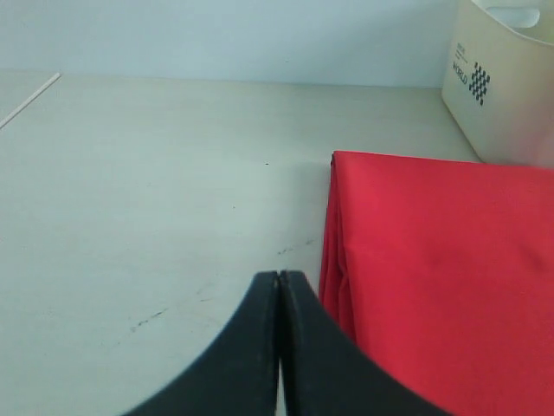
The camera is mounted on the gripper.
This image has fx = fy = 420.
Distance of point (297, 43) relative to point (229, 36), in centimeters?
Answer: About 9.3cm, straight-line.
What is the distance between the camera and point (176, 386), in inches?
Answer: It's about 2.5in away.
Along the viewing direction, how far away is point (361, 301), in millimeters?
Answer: 296mm, roughly.
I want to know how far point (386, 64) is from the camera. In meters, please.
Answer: About 0.599m from the camera.
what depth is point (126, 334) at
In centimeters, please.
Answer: About 30.6cm from the camera.
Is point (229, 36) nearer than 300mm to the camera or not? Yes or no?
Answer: No
